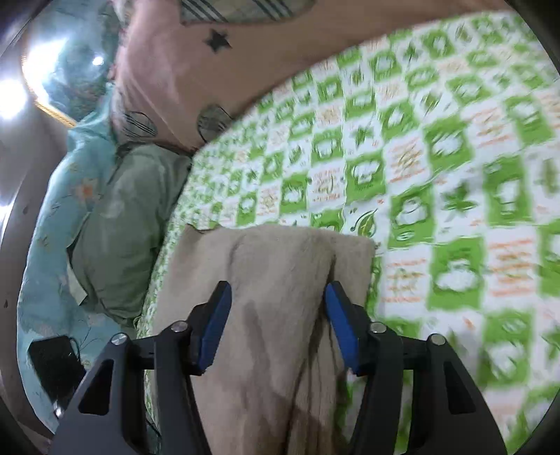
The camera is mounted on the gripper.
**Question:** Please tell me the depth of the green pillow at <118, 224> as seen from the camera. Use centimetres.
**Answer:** 47.1 cm

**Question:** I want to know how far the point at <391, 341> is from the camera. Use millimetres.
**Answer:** 65 mm

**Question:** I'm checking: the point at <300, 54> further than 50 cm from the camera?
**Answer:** Nope

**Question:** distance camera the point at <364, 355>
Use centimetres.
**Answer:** 6.5 cm

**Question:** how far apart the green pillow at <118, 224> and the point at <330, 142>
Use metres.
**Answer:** 0.560 m

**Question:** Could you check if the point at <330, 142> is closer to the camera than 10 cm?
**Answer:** Nope

